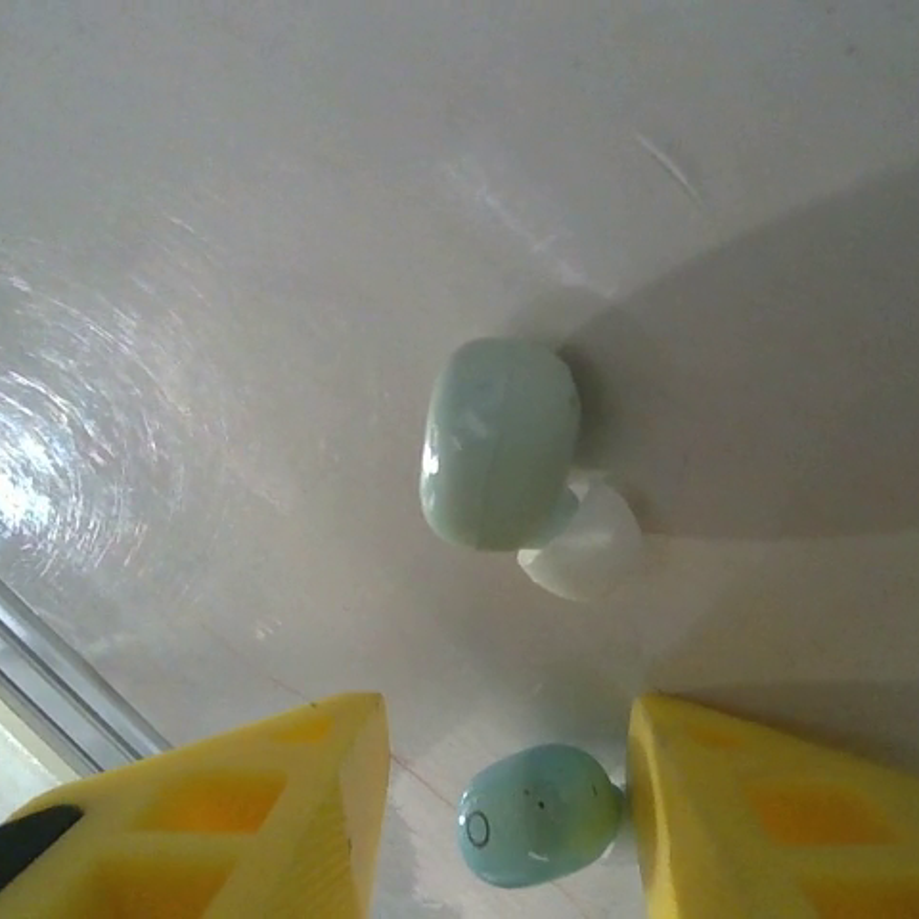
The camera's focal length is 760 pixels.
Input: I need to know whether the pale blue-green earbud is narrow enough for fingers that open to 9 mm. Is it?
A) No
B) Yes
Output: A
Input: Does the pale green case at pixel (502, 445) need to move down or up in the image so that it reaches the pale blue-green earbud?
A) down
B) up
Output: A
